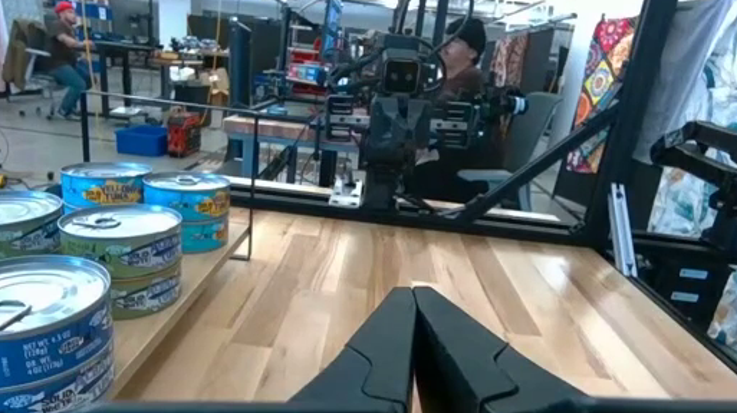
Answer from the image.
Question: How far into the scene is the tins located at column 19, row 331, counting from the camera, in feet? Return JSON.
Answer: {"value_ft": 0.7}

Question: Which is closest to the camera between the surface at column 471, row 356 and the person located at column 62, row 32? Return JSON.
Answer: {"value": "surface at column 471, row 356"}

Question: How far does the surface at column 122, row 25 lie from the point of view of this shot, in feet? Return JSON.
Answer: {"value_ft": 12.7}

